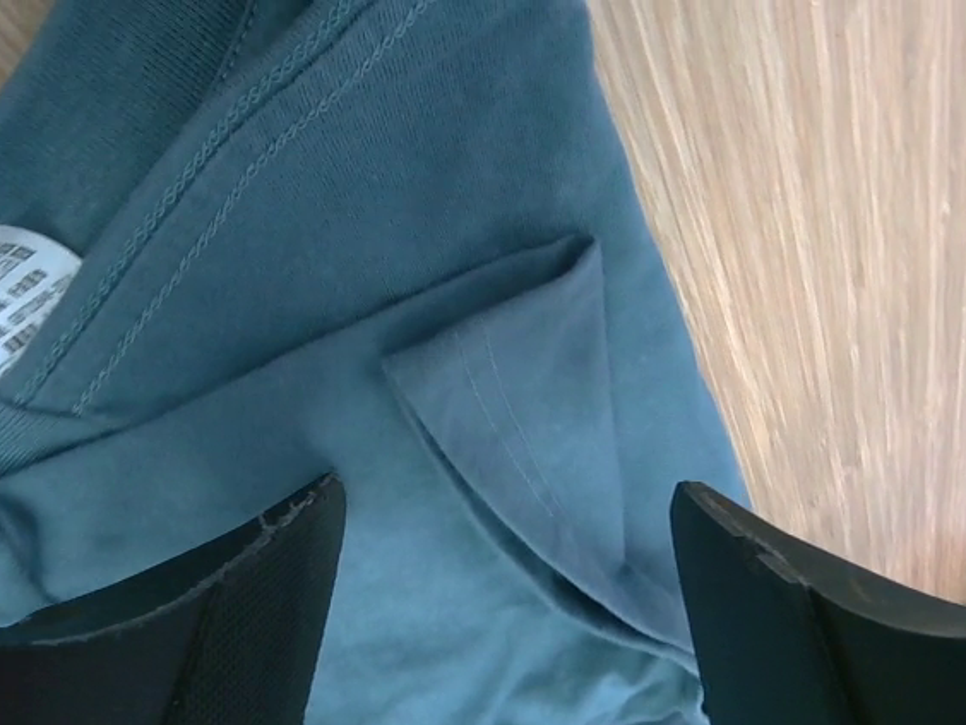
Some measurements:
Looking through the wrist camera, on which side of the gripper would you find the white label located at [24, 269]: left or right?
Left
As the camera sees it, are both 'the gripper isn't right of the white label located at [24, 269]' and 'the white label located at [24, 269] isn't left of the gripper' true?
No
